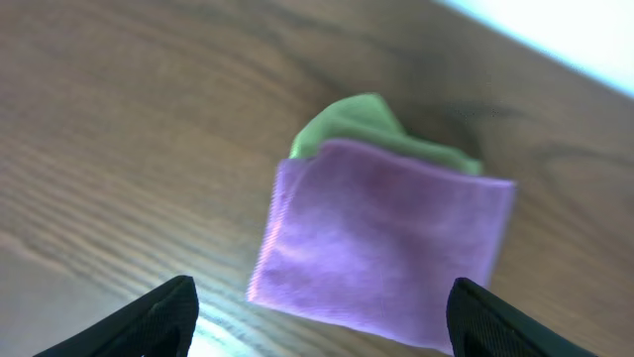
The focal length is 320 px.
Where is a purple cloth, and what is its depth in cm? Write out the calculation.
Pixel: (386, 227)
Edges: (270, 214), (492, 271)
Apparent span = √((492 − 270)² + (271 − 214)²) = 229 px
True span ≈ 15.2 cm
Distance from the camera = focal length × true span ÷ apparent span = 320 × 15.2 ÷ 229 = 21.2 cm
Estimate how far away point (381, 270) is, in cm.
21.1
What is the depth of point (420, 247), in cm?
21.3
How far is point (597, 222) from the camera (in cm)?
29.1
